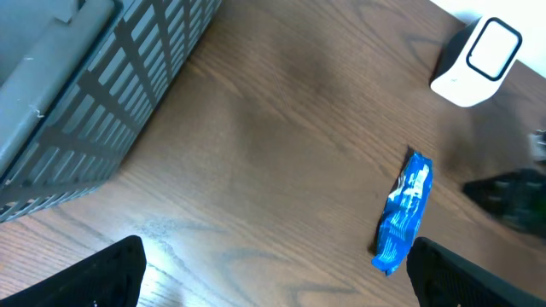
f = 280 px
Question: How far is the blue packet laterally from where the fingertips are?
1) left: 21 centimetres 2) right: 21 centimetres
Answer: 2

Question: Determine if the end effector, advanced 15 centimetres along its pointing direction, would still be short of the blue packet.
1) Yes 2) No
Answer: 1

